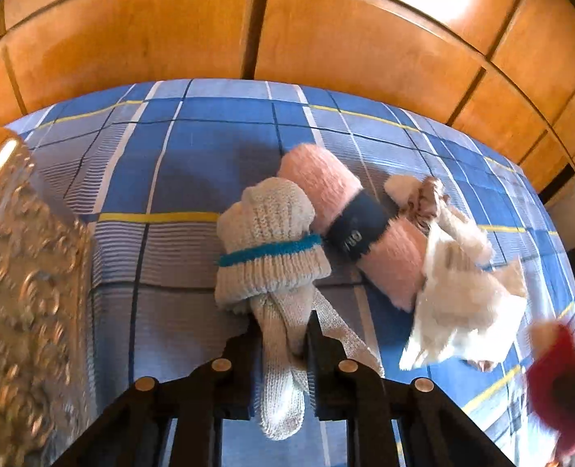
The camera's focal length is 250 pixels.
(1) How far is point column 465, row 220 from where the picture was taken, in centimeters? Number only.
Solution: 16.2
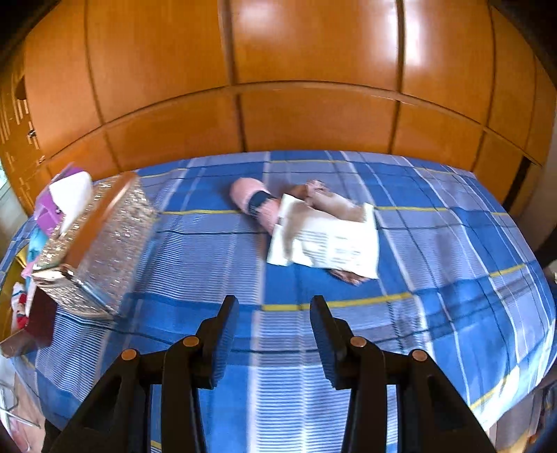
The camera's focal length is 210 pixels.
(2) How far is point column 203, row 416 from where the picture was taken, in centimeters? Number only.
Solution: 12.8
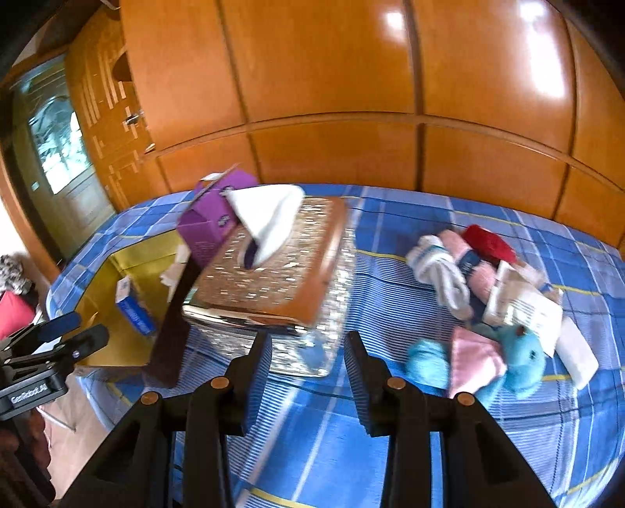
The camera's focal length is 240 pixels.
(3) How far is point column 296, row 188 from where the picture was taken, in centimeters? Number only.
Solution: 19.5
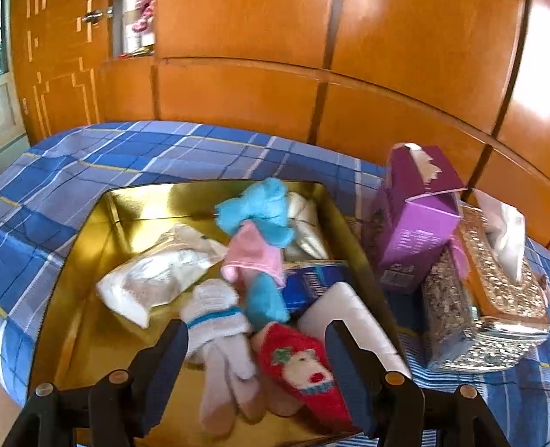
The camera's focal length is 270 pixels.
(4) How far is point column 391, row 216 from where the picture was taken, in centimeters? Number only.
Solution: 23.5
